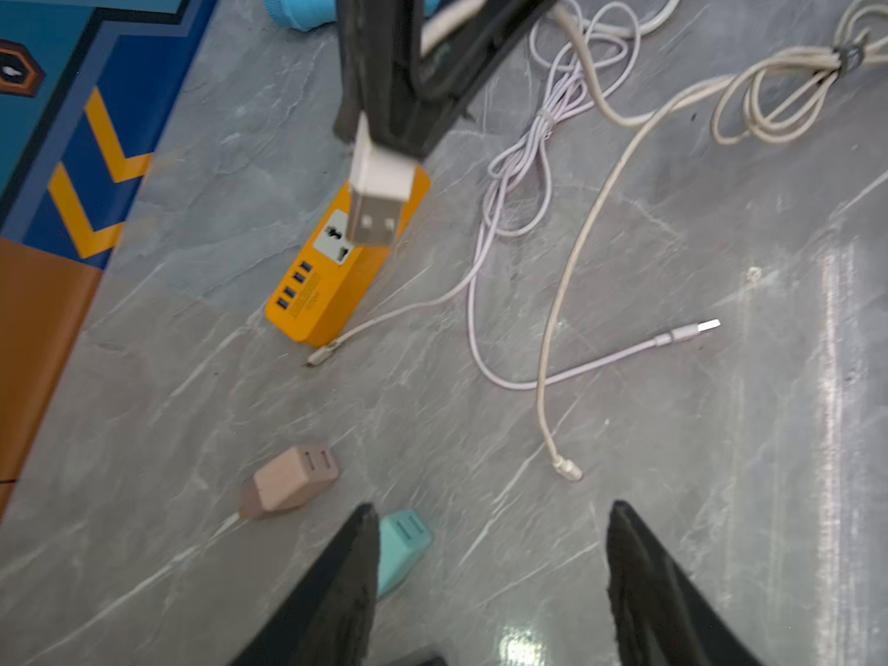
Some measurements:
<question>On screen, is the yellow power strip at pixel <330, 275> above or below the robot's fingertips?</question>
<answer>Above</answer>
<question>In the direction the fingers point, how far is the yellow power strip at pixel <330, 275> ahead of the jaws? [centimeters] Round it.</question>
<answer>22</answer>
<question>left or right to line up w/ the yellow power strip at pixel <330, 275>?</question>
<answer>left</answer>
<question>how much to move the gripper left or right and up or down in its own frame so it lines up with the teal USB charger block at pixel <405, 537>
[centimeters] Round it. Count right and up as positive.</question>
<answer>(-5, -15)</answer>
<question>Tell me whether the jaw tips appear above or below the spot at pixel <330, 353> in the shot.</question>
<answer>Below</answer>
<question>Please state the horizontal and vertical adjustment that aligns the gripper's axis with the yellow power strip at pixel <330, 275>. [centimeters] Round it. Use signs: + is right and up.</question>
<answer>(-12, -5)</answer>
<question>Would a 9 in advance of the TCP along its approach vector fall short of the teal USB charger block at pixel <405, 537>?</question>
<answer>No</answer>
